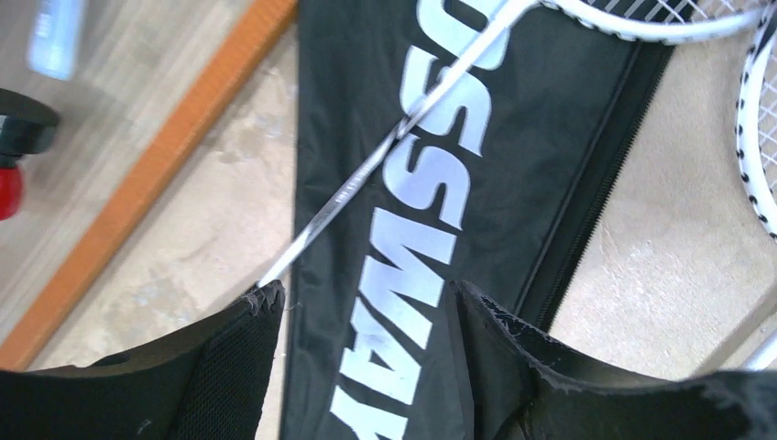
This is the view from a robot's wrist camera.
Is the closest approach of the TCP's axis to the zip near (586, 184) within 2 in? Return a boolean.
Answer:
False
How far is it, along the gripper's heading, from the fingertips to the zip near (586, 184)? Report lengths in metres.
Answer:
Still 0.068 m.
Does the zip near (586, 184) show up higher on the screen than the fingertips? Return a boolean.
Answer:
True.
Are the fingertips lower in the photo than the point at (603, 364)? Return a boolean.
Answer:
False.
